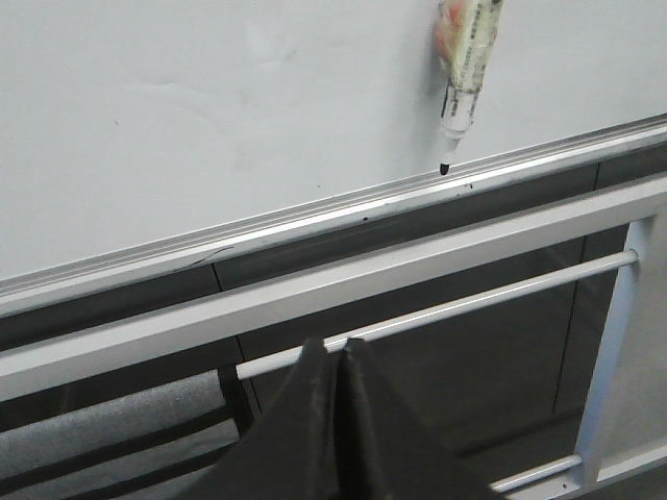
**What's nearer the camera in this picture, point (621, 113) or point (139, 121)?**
point (139, 121)

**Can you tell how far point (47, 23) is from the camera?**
196 mm

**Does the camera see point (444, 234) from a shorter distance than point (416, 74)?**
no

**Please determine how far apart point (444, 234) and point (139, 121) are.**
185 mm

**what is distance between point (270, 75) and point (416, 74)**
72 mm

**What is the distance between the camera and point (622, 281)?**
390 mm

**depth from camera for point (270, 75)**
229 mm

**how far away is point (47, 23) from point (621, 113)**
292 mm

